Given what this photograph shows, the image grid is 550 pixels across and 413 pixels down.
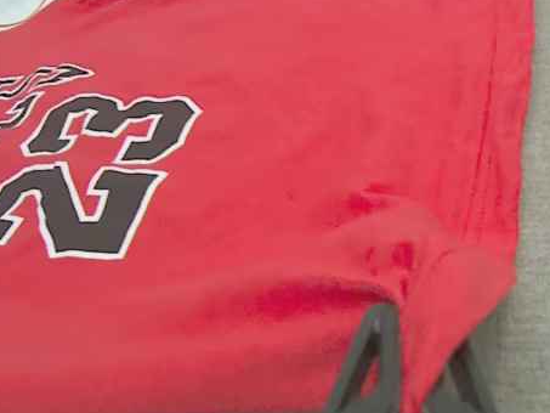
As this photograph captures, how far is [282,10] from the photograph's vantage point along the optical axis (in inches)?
12.37

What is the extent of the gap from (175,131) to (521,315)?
0.163m

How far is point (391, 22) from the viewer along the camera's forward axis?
27.1 centimetres

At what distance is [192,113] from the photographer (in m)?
0.266

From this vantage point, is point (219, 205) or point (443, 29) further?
point (443, 29)

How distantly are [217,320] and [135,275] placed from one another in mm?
57

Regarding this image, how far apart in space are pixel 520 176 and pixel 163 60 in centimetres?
19.2

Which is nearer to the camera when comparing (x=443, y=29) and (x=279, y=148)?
(x=279, y=148)

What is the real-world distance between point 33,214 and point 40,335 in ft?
0.228

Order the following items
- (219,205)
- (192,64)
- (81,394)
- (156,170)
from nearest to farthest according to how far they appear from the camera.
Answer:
(81,394) < (219,205) < (156,170) < (192,64)

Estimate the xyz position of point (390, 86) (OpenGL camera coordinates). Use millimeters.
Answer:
(44, 46, -231)

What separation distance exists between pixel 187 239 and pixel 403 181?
2.95 inches

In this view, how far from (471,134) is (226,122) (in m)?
0.102

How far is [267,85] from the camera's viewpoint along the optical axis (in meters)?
0.264

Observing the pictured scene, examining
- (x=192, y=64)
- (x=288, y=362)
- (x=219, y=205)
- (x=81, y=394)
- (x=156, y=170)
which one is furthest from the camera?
(x=192, y=64)

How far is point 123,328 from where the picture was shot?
17.8 cm

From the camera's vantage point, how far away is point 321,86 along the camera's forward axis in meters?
0.250

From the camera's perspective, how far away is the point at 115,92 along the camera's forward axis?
0.300 meters

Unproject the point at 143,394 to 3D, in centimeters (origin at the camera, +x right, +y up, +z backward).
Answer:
(-3.2, -4.7, -15.3)

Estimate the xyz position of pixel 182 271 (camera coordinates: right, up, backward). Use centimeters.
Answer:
(-2.9, -2.1, -19.9)

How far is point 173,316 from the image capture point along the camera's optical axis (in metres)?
0.169

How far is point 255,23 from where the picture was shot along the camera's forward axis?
0.313 metres

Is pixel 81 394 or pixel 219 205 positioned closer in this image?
pixel 81 394
